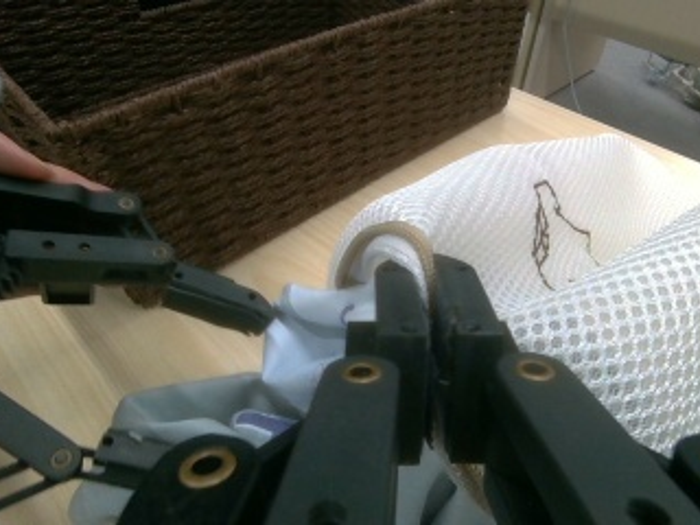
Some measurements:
**How far from the camera would you say the surface at (12, 169) is?**
I'd say 163 mm.

**How far from the camera would you say the surface at (657, 386) is?**
I'd say 101 mm.

**How far from the camera would you say the surface at (110, 453) is?**
I'd say 139 mm.

**How far from the camera would you say the surface at (309, 331) is?**
I'd say 172 mm.

**How far from the camera would you say the surface at (152, 340) is?**
I'd say 275 mm.

